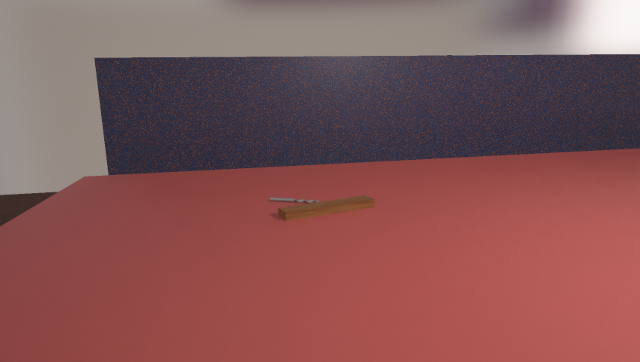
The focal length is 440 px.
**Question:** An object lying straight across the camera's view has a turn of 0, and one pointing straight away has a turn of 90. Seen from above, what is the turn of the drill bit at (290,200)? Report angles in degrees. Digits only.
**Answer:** 16

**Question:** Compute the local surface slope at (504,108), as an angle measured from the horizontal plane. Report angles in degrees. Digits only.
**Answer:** 90

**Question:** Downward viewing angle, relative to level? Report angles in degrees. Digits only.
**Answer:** 12

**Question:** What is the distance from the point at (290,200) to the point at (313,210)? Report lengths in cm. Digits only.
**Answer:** 7.1

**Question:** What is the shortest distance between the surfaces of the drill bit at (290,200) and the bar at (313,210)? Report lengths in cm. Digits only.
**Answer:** 2.3

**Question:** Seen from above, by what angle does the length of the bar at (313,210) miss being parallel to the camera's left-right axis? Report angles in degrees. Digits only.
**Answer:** 27

